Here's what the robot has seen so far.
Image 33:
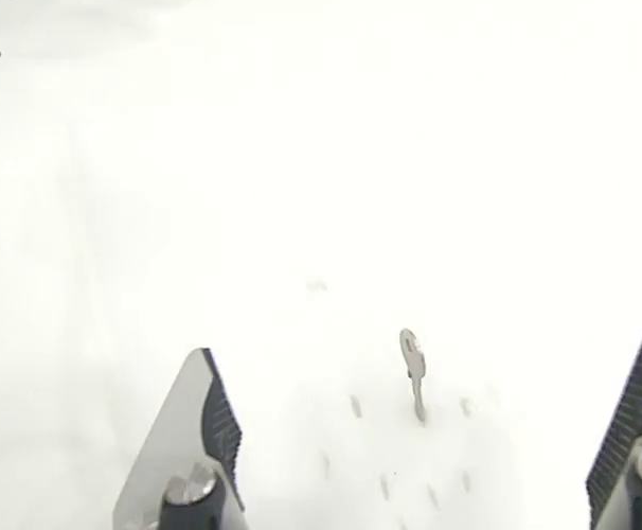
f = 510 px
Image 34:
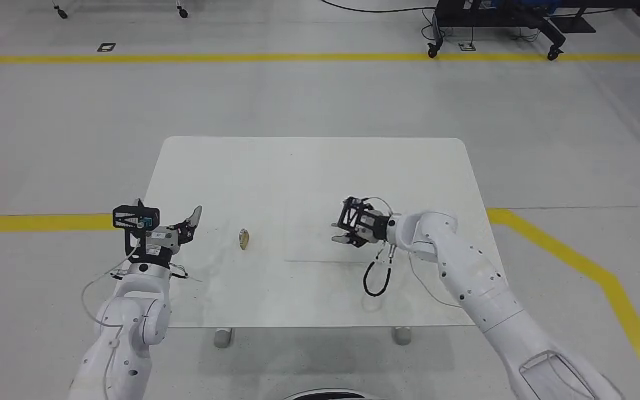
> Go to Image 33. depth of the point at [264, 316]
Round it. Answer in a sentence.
The point at [264, 316] lies at roughly 8 inches from the camera.
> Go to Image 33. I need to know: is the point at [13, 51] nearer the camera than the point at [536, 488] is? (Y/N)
N
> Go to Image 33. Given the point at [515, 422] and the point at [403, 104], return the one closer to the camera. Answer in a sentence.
Weighing the point at [515, 422] against the point at [403, 104] for camera distance, the nearer is the point at [515, 422].
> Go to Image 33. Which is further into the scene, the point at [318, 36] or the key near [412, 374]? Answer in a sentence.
Of the pair the point at [318, 36] and the key near [412, 374], the one farther out is the point at [318, 36].
